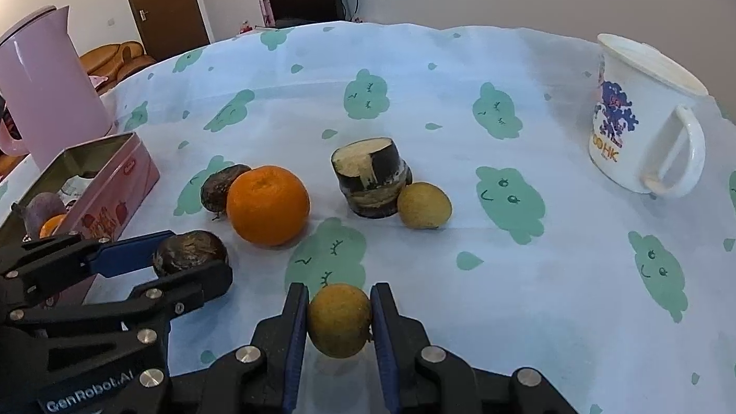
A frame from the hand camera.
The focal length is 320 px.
1. Mirror the photo across its vertical centre line. From the small yellowish fruit near (x=423, y=206), which way is the orange near (x=268, y=206) now, right or left?
Right
2. If this shot were displayed unmirrored, unlike a selfie preview, is the small yellowish fruit near (x=423, y=206) on the right or left of the orange near (x=268, y=206)?
Right
3. If a hook dragged the dark brown fruit near (x=217, y=187) horizontally until it reached the nearer side edge of the picture, would it move left or right?
Left
